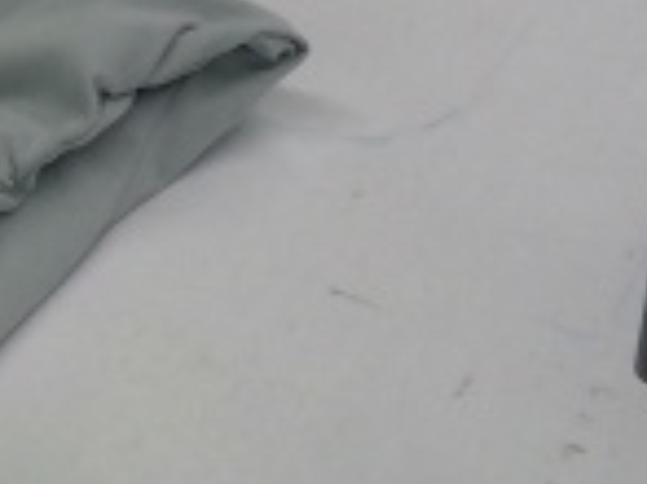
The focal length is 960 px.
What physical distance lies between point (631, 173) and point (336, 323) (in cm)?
10.0

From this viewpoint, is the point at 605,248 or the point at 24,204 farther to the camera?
the point at 24,204

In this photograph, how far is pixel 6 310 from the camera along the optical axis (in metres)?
0.258

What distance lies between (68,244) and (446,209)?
0.111 metres

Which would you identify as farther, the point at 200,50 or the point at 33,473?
the point at 200,50

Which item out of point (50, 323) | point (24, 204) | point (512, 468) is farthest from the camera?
point (24, 204)

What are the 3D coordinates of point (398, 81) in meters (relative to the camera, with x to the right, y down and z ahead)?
(0.025, -0.057, 0.339)

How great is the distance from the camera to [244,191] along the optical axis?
0.297 metres

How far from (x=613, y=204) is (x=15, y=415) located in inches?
6.68

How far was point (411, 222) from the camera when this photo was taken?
27.8 centimetres

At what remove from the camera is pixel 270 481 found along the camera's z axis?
0.213 meters

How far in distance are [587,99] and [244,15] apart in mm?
114

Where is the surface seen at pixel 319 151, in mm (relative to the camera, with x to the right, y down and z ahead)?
(-2, -29, 310)

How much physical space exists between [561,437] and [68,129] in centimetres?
16.6

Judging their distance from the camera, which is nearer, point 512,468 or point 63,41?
point 512,468

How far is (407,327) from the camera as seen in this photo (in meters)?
0.245

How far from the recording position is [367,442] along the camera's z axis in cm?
21.9

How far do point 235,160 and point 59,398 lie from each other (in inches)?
4.17

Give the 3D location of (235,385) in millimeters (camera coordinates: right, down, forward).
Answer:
(-22, 34, 235)

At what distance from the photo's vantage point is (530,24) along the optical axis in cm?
36.2

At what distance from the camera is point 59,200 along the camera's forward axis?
11.39 inches

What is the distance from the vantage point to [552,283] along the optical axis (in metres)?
0.253

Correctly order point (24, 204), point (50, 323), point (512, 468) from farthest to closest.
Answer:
point (24, 204) → point (50, 323) → point (512, 468)
